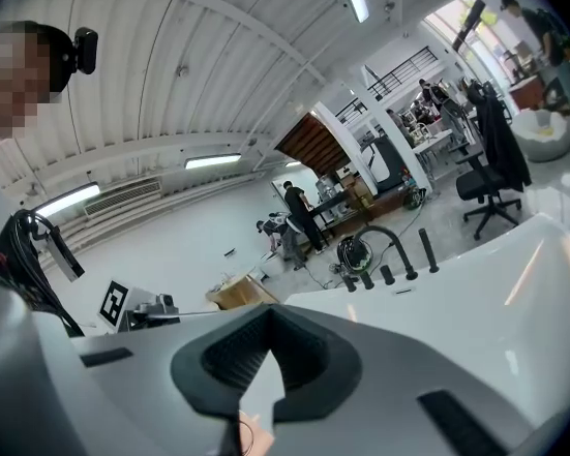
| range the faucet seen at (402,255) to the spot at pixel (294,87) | 10.1 feet |
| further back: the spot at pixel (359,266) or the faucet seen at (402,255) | the spot at pixel (359,266) |
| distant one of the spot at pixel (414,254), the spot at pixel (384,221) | the spot at pixel (384,221) |
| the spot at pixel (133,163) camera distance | 4.9 feet |
